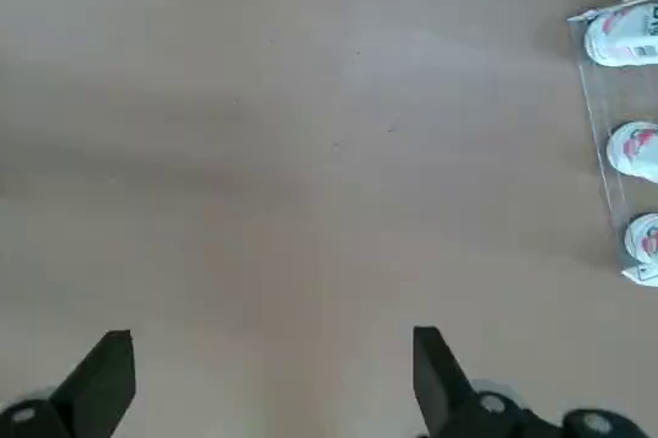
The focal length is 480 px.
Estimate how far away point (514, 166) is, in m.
0.597
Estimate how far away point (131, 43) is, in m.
0.556
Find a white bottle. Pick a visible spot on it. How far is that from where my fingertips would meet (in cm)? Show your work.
Where the fingertips would meet: pixel (277, 331), depth ≈ 15.6 cm
White bottle: pixel (647, 33), depth ≈ 46.4 cm
Forward = object depth - fingertip depth = 46.4 - 15.6 = 30.8 cm
Right of the fingertips ≈ 34.7 cm
Down from the fingertips ≈ -18.4 cm
Straight-line distance = sqrt(forward^2 + right^2 + down^2) = sqrt(30.8^2 + 34.7^2 + (-18.4)^2) = 49.9 cm
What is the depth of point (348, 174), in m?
0.594
